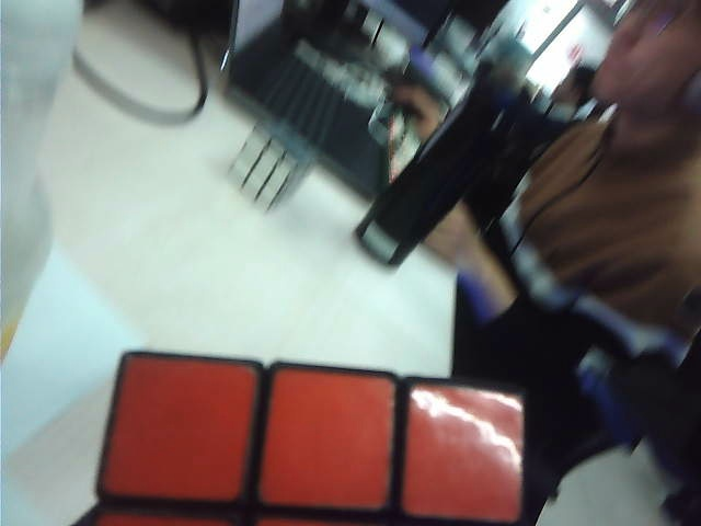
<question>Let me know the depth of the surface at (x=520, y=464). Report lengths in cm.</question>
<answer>Its depth is about 7.9 centimeters.</answer>
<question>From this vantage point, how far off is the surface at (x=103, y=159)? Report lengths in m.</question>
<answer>I'd say 0.409 meters.</answer>
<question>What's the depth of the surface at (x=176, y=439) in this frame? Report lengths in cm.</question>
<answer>It's roughly 7.4 centimeters from the lens.</answer>
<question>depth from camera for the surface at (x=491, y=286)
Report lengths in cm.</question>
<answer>About 72.4 centimeters from the camera.</answer>
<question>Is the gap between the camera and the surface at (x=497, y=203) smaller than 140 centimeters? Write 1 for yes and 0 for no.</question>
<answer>1</answer>
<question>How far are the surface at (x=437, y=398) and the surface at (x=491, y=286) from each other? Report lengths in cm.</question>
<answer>Somewhere around 66.6 centimeters.</answer>
